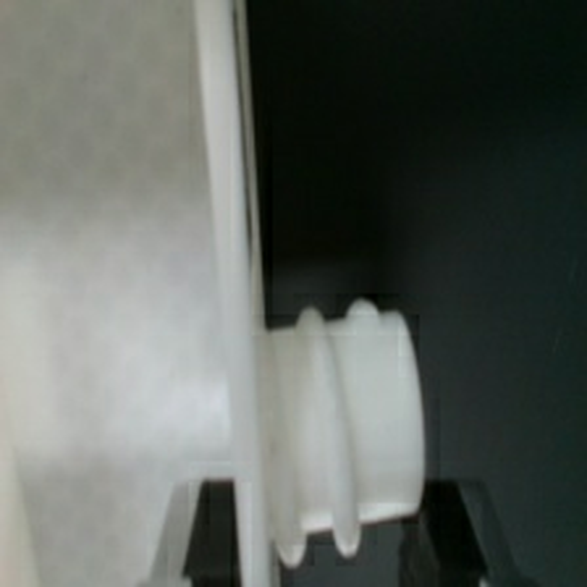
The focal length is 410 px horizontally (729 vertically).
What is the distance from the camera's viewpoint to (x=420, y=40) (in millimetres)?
103

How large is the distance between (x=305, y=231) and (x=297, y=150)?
0.040ft

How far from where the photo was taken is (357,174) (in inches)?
4.24

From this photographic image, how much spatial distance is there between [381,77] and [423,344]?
1.72 inches

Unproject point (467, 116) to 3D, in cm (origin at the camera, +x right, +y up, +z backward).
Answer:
(4.4, 2.5, -10.7)

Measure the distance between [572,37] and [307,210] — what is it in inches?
2.80

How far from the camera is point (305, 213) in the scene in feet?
0.357

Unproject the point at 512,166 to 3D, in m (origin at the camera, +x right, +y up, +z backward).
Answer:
(0.057, 0.018, -0.110)

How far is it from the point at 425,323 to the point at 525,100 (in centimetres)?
4.1

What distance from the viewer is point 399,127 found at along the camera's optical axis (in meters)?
0.106

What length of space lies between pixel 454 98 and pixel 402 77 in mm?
14

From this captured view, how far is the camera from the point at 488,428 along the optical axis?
12.5 cm

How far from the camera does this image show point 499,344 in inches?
4.71

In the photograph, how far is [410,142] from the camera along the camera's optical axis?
0.352 ft

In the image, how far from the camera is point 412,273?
114 millimetres

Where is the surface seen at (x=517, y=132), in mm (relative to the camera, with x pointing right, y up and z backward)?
(57, 23, -109)

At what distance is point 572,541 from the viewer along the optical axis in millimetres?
135
